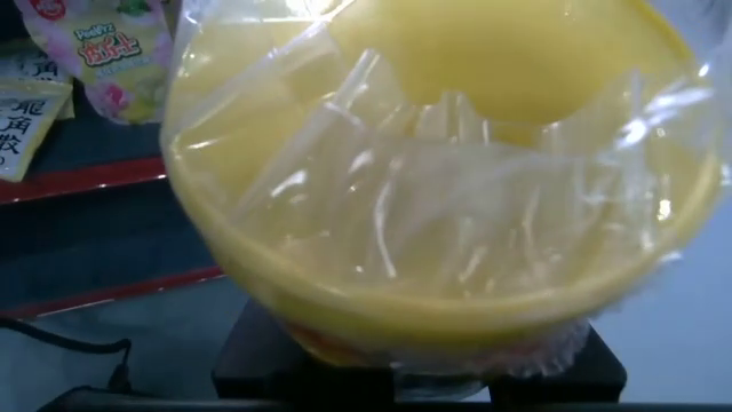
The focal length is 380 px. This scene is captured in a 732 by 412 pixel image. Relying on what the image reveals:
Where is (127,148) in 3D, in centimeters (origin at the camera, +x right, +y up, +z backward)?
(-38.7, 9.9, -61.9)

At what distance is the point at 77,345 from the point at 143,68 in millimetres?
754

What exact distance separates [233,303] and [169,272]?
0.18m

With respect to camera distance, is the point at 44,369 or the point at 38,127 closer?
the point at 38,127

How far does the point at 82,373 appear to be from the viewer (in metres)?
0.91

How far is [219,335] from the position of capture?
0.97 m

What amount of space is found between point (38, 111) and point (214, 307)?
597 millimetres

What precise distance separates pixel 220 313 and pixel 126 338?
0.752 feet

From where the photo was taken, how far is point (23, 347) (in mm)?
912

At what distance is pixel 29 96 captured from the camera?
2.017ft

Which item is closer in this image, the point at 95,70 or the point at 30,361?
the point at 95,70

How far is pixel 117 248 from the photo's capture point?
3.057 feet

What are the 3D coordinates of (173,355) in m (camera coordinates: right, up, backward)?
(-0.476, -0.373, -0.948)

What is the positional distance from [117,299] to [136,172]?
1.658 ft

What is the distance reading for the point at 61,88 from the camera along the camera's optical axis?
63.0 cm

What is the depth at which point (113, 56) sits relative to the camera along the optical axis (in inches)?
21.58

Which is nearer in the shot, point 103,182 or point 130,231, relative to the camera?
point 103,182

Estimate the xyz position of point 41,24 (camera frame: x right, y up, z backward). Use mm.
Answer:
(-429, 247, -504)

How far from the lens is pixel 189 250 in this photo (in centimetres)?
95.1

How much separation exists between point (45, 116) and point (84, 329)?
602mm

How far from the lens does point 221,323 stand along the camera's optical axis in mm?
991
